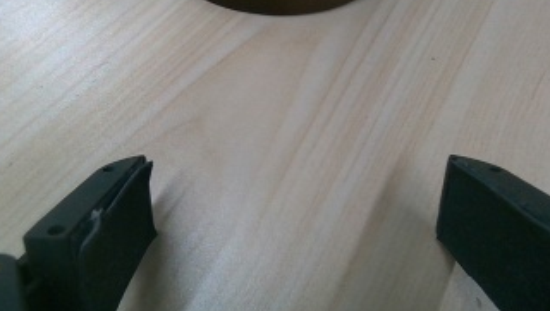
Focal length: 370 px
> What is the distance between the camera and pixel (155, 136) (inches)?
4.6 inches
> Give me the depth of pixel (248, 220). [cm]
10.4 centimeters
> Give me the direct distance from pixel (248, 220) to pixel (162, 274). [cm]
2.7 centimeters
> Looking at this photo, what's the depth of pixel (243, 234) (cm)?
10.2 centimeters
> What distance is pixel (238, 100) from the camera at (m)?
0.124 meters
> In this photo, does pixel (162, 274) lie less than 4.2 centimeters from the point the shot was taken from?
no
